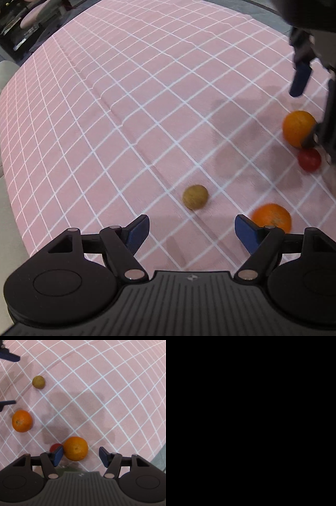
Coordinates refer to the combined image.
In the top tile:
[request] From this vantage point, how far off is the brownish kiwi @ (195, 197)?
[A] 45 cm
[B] 29 cm
[C] 19 cm
[reply] C
[request] Please compute the straight-line distance between the pink checked cloth @ (139, 116) and the brownish kiwi @ (195, 197).
[A] 7 cm
[B] 4 cm
[C] 25 cm
[D] 14 cm
[reply] D
